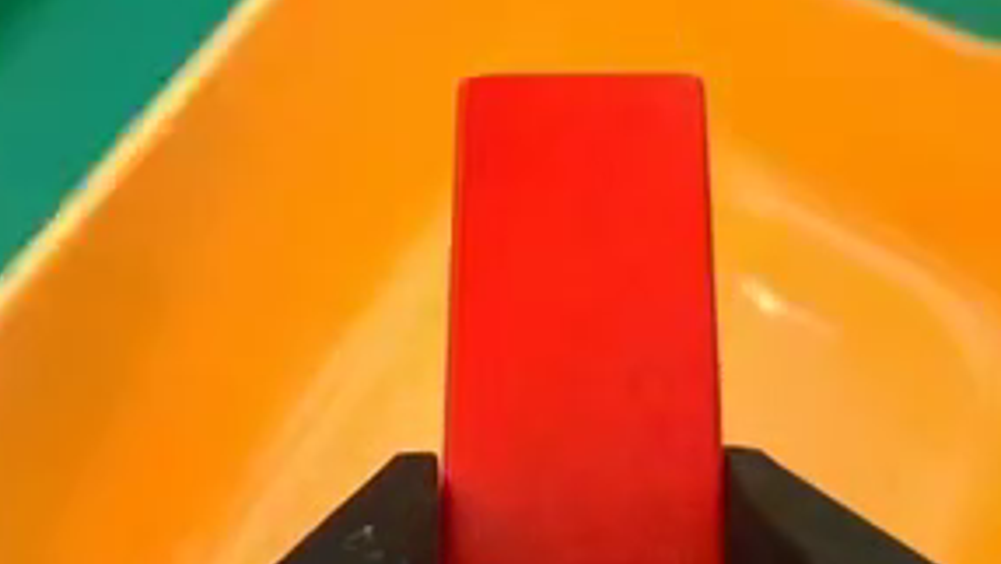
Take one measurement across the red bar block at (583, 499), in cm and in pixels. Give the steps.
True span ≈ 2.4 cm
Endpoints: (446, 499), (719, 499)
Span in the image = 719 - 446 = 273 px
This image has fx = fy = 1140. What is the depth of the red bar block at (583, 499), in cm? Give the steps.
Depth = focal length · true span / span in the image = 1140 · 2.4 / 273 = 10.0 cm
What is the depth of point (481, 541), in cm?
9.8
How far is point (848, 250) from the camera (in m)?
0.221
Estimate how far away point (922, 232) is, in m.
0.214
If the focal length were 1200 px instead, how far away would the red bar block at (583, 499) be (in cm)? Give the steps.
Depth = focal length · true span / span in the image = 1200 · 2.4 / 273 = 10.5 cm
